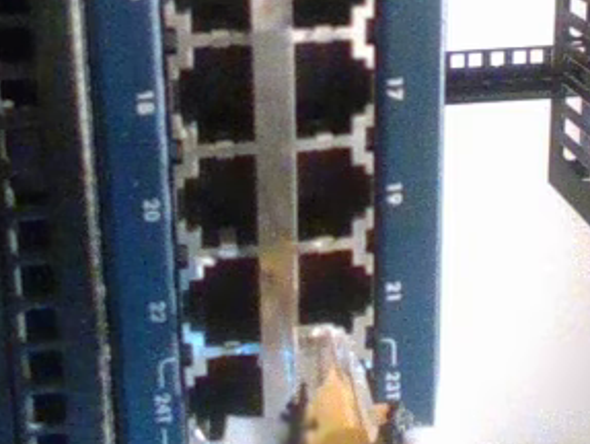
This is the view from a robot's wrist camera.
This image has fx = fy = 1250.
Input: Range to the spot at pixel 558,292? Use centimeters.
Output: 343.9
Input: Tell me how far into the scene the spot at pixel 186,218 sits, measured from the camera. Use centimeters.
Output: 16.2
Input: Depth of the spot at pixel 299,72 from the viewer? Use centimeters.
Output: 15.6
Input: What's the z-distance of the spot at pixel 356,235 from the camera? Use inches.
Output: 6.5
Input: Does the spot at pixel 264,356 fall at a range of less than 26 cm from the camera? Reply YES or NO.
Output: YES
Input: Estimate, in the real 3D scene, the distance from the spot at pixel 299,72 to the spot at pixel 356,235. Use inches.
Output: 0.9
